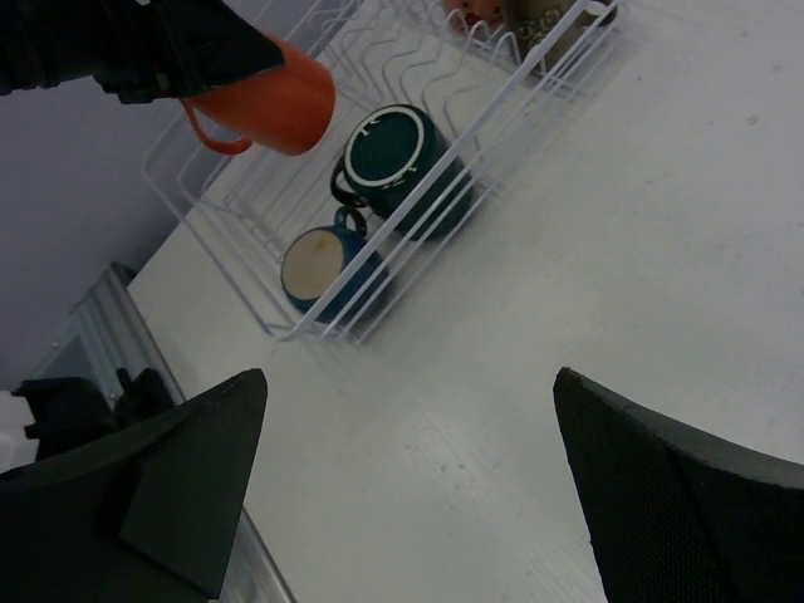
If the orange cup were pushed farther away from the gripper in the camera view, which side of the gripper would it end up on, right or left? left
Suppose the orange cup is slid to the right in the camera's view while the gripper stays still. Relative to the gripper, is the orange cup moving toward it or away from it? toward it
